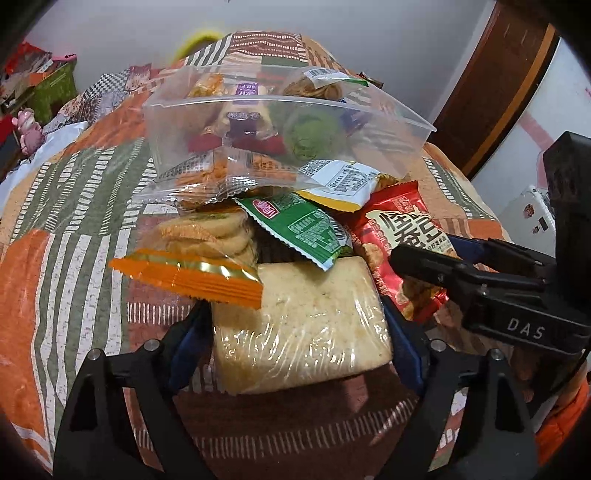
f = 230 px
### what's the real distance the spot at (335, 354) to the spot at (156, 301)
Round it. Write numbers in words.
Ten centimetres.

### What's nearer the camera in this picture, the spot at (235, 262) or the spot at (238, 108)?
The spot at (235, 262).

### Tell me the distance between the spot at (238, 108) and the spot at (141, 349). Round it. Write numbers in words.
Fifteen centimetres.

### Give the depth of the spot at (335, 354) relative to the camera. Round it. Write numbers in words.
Eight centimetres.

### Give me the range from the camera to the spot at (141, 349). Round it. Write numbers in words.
Six centimetres.

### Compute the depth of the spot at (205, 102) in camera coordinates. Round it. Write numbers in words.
Twelve centimetres.

